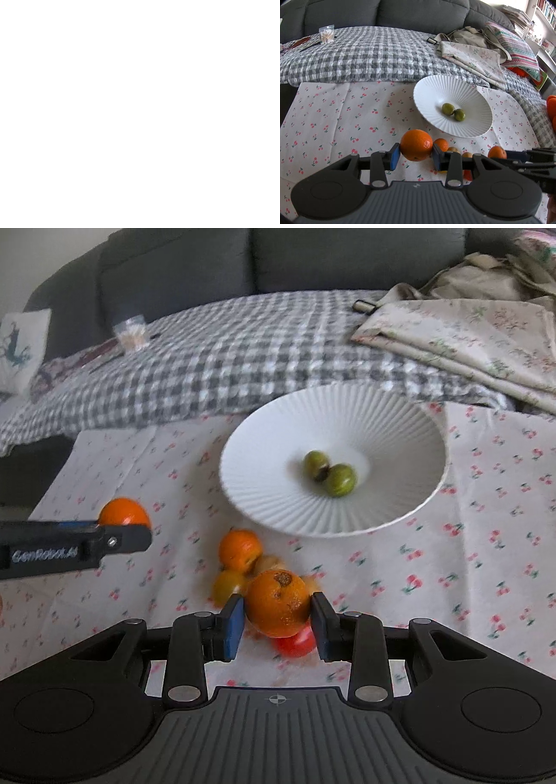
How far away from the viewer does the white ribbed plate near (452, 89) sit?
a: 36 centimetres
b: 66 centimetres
a: 36 centimetres
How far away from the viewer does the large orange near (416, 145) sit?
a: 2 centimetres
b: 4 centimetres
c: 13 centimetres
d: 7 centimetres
c: 13 centimetres
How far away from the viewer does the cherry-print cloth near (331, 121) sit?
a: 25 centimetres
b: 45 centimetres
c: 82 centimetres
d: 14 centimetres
a: 25 centimetres
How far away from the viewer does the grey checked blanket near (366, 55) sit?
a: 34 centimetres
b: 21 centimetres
a: 34 centimetres
